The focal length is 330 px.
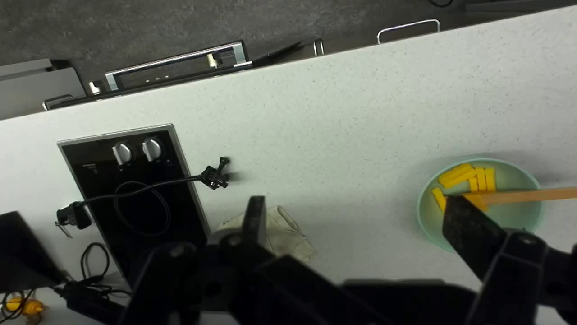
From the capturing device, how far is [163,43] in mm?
1575

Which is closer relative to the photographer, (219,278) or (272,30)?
(219,278)

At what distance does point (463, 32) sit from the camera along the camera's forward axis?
0.474 metres

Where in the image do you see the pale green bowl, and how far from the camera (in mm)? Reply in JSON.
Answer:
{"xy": [518, 220], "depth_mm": 563}

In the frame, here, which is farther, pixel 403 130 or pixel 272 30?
pixel 272 30

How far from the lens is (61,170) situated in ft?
2.515

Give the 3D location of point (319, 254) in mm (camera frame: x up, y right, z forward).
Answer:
(-191, 62, 690)

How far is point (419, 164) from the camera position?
1.857 feet

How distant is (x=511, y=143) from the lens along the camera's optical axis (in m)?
0.517

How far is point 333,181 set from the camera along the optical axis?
2.021 feet

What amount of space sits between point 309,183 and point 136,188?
1.287 feet

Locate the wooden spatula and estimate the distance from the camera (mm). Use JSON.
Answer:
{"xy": [537, 195], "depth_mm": 482}

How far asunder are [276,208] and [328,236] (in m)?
0.121

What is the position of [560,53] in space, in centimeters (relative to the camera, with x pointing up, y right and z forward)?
(15.1, 37.3, 45.7)

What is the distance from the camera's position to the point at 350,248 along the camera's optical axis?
0.667m

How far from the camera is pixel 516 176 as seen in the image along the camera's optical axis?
1.706 ft

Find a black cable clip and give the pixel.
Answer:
[214,176]

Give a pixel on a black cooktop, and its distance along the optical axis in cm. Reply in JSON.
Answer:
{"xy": [134, 185], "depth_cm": 73.2}

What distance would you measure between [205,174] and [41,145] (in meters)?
0.416

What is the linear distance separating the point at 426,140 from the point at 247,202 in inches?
14.21
